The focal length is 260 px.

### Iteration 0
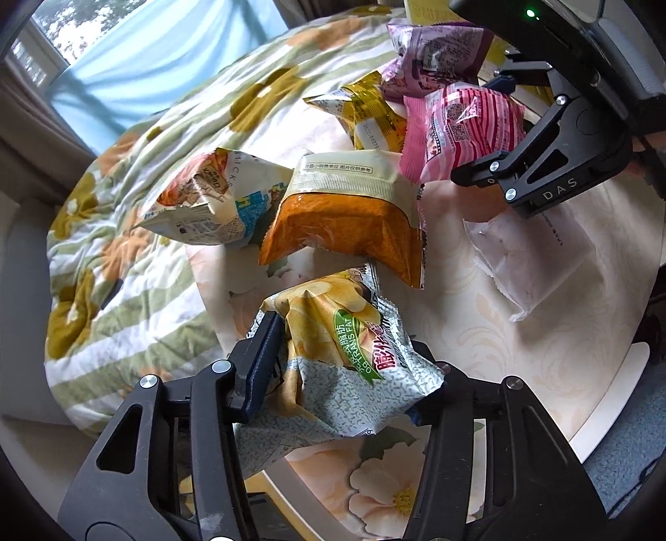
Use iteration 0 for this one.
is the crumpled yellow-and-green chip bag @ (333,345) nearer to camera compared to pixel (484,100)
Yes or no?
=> Yes.

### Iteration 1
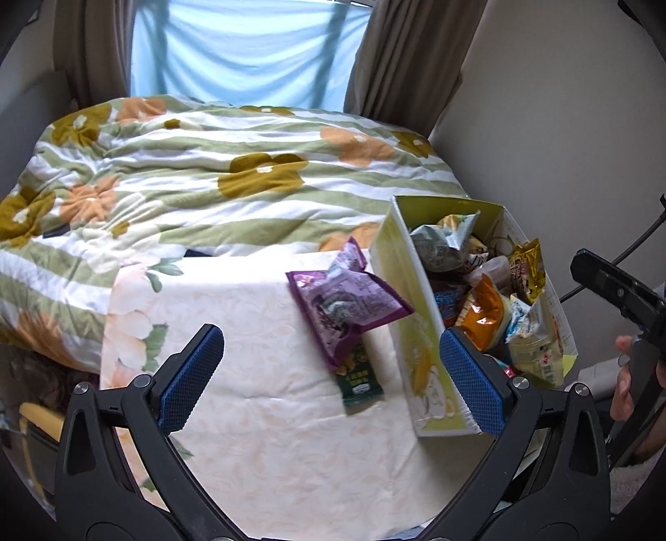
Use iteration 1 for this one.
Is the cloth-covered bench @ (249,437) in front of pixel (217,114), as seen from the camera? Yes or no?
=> Yes.
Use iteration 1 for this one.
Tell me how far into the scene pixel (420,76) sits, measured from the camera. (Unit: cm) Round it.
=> 111 centimeters.
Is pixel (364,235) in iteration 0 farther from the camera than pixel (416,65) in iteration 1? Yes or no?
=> No.
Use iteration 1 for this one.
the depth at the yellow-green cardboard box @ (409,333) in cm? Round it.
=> 29 centimeters.
